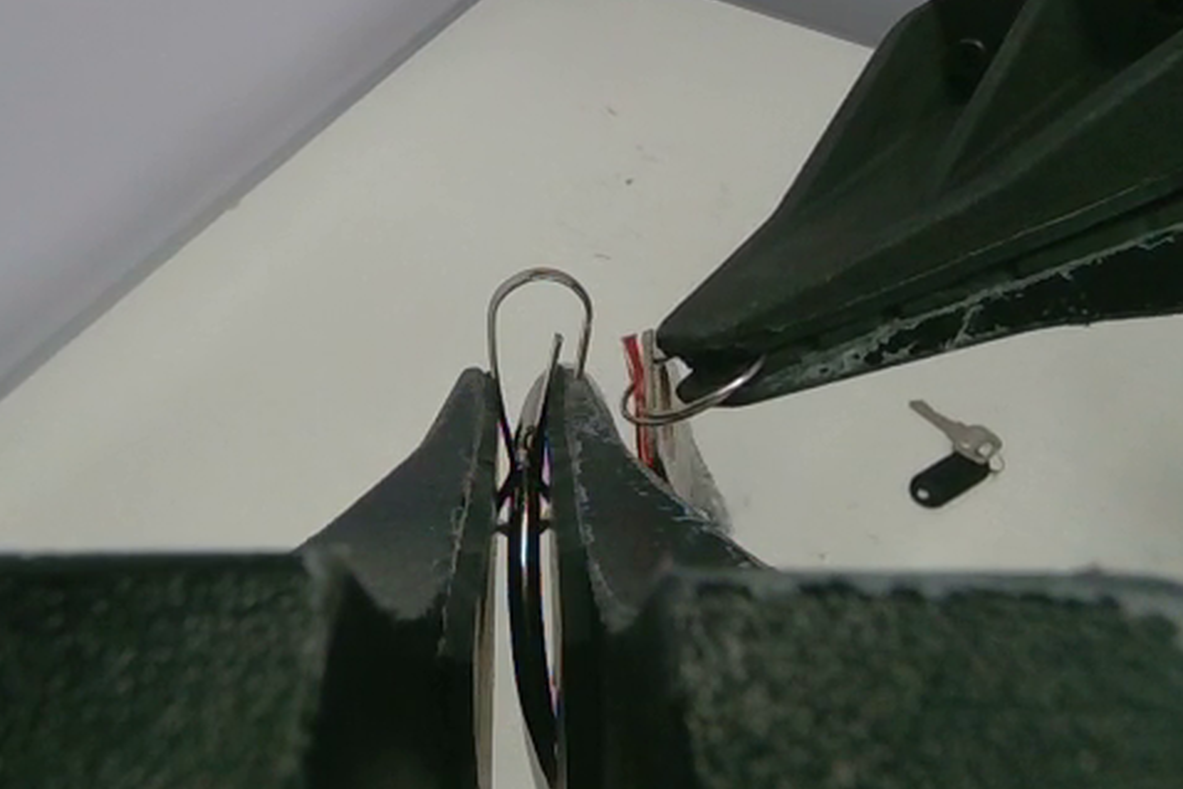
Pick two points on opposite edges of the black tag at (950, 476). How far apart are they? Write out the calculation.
True size ~ 4.2 cm
Edge pixels: (913, 499), (975, 462)
Apparent size = sqrt((975 - 913)**2 + (499 - 462)**2) = 72 px
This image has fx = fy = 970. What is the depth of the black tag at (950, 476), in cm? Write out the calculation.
Distance = focal length * true size / apparent size = 970 * 4.2 / 72 = 56.6 cm
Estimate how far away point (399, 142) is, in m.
0.794
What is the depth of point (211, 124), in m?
0.765
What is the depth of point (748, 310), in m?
0.120
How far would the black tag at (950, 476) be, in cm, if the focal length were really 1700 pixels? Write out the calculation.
Distance = focal length * true size / apparent size = 1700 * 4.2 / 72 = 99.2 cm
